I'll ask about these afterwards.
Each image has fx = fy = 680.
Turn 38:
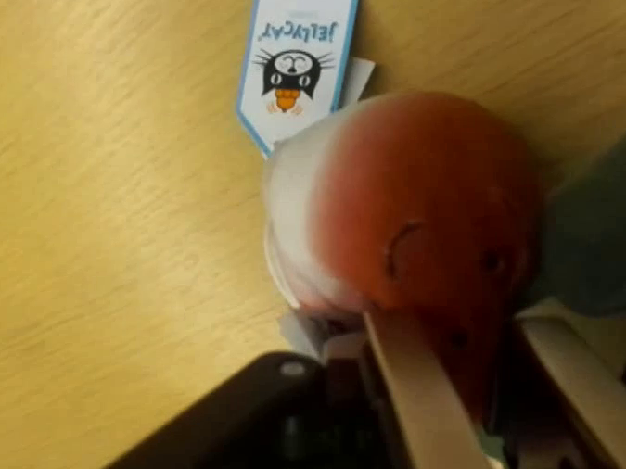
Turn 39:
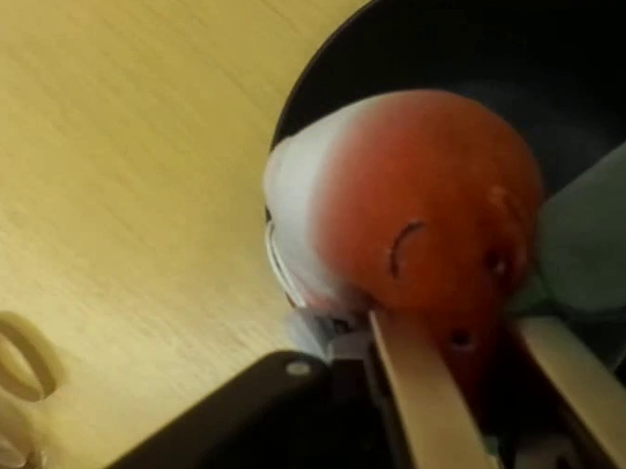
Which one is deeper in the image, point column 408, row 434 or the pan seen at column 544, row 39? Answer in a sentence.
Between the pan seen at column 544, row 39 and point column 408, row 434, the more distant from the lens is the pan seen at column 544, row 39.
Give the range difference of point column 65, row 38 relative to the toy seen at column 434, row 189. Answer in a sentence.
The distance from the camera to point column 65, row 38 exceeds that to the toy seen at column 434, row 189 by 20.5 centimetres.
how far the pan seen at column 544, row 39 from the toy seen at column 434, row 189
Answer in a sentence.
Measured point to point, the pan seen at column 544, row 39 and the toy seen at column 434, row 189 are 17.7 centimetres apart.
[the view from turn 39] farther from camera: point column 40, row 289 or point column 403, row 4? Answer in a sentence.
Out of point column 40, row 289 and point column 403, row 4, the one further from the camera is point column 40, row 289.
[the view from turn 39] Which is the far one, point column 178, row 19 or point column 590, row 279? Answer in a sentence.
Looking at point column 178, row 19 and point column 590, row 279, the one further back is point column 178, row 19.
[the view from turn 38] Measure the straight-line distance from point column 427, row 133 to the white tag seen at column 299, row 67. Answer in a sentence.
The distance from point column 427, row 133 to the white tag seen at column 299, row 67 is 7.1 centimetres.
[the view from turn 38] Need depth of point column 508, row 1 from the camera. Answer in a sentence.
The scene depth at point column 508, row 1 is 17.2 centimetres.
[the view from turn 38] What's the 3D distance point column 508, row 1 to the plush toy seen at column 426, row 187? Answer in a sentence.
Between point column 508, row 1 and the plush toy seen at column 426, row 187, the distance is 7.0 centimetres.
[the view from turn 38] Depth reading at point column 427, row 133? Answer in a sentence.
Point column 427, row 133 lies at roughly 13.6 centimetres from the camera.
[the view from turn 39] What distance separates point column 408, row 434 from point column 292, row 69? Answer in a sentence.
The real-world distance between point column 408, row 434 and point column 292, row 69 is approximately 24.7 centimetres.
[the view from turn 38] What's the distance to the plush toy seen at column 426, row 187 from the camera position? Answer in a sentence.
The photo places the plush toy seen at column 426, row 187 at a depth of 13.2 centimetres.
